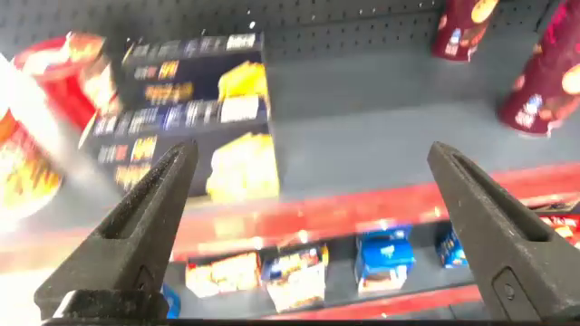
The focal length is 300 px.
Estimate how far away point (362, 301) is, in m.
0.631
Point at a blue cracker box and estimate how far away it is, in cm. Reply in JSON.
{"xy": [449, 249], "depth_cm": 63.7}
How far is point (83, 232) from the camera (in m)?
0.306
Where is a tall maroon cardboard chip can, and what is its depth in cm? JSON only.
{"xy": [464, 22], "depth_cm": 42.9}
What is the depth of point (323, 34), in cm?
48.5
